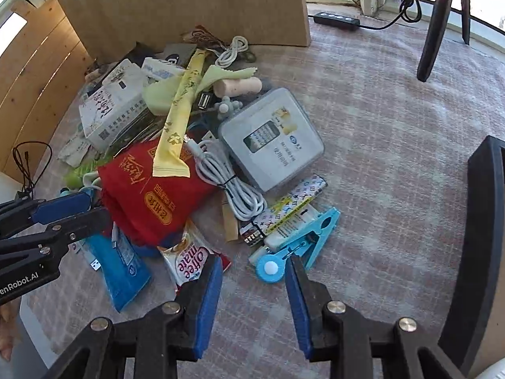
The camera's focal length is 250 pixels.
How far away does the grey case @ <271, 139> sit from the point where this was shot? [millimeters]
I'd estimate 187 mm.
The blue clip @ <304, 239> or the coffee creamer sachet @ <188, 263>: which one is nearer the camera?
The blue clip is closer to the camera.
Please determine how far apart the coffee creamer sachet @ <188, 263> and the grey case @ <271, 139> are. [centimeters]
~12.9 cm
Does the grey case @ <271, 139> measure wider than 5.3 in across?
No.
